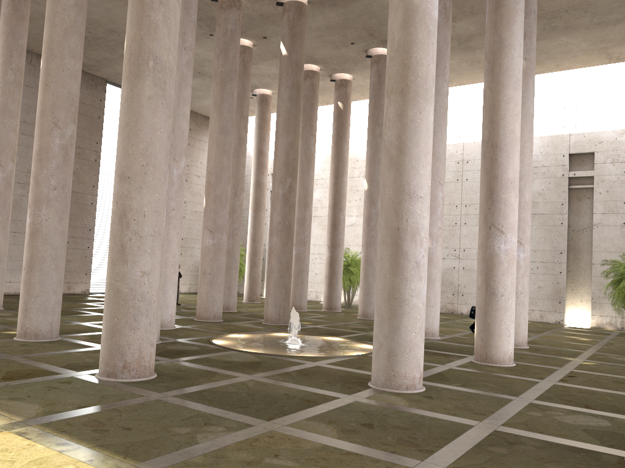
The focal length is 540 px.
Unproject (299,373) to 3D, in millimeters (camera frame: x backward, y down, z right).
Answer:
(-9089, 2352, -220)

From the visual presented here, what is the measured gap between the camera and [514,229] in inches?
447

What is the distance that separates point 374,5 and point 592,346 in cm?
1249

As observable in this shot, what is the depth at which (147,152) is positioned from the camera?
807 centimetres

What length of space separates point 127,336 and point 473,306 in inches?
497

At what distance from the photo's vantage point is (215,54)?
17222 millimetres

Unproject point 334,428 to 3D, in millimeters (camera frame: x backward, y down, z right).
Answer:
(-6069, 2180, 250)

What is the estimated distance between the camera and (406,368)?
26.7 ft

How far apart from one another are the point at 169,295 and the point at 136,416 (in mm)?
8231

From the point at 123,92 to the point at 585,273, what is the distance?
20.8 metres

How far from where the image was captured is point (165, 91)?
8278 millimetres

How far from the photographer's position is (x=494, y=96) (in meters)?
11.6

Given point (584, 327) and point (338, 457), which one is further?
point (584, 327)

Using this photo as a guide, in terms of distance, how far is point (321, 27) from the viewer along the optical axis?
64.2 feet

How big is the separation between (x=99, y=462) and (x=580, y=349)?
1358 cm

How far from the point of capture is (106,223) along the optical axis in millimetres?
26954

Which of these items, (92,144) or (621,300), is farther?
(92,144)

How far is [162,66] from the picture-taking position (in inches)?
324

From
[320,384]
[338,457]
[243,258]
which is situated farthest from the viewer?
[243,258]

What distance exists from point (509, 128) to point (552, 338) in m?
8.69

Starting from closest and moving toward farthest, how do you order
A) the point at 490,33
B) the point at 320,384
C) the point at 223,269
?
1. the point at 320,384
2. the point at 490,33
3. the point at 223,269

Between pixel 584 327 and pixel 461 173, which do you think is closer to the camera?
pixel 584 327

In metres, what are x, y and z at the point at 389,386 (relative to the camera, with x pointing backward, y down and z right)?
(-8.15, 2.30, 1.16)
